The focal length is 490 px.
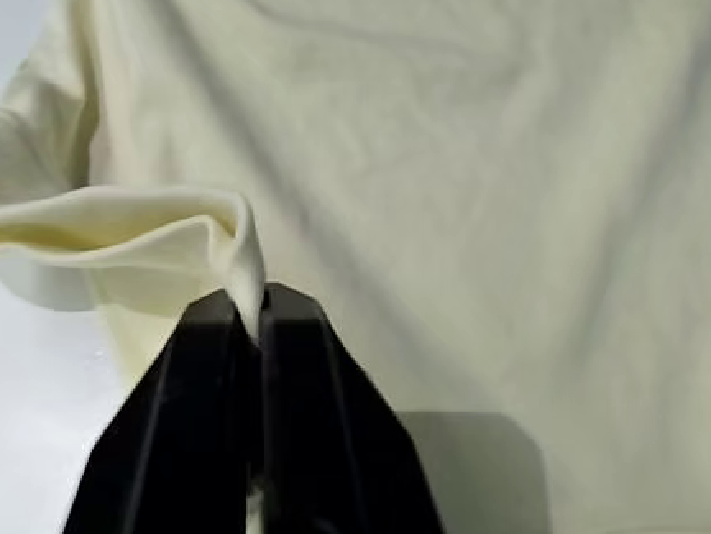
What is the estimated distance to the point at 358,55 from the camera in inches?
7.88

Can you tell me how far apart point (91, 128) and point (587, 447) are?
0.19 m

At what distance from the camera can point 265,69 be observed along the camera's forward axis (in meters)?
0.19

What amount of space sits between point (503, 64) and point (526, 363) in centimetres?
12.1

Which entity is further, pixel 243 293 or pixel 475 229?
pixel 475 229

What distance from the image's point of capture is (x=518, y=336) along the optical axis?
15.9 centimetres

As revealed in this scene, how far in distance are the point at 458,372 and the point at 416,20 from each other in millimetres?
145

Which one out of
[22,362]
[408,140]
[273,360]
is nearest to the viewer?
[273,360]

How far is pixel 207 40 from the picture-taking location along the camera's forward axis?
0.617ft

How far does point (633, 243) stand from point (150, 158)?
0.17 metres

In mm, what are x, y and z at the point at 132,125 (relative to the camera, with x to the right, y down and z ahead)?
(-78, -49, 167)

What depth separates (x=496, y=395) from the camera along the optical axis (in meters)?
0.15

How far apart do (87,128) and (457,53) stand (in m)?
0.14

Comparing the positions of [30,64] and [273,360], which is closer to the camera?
[273,360]

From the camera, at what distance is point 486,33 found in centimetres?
21.5

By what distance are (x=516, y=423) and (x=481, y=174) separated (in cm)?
8.5

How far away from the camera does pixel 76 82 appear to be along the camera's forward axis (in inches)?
6.51

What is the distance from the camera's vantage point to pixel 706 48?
0.23m

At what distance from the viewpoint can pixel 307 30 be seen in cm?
20.1

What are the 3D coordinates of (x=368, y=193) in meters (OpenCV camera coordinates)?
(0.004, -0.025, 0.174)

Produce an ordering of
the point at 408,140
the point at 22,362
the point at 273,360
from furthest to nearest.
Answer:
the point at 408,140 → the point at 22,362 → the point at 273,360

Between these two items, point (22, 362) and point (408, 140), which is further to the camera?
point (408, 140)

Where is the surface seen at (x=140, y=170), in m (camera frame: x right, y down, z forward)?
(-0.072, -0.033, 0.161)
